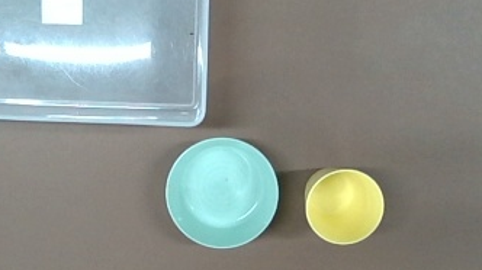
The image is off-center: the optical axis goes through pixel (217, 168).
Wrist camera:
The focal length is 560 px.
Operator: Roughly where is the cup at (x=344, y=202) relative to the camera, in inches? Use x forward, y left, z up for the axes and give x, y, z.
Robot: (23.3, -5.2, -1.4)
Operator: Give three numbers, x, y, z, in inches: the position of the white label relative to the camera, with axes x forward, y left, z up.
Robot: (24.1, 6.6, 7.0)
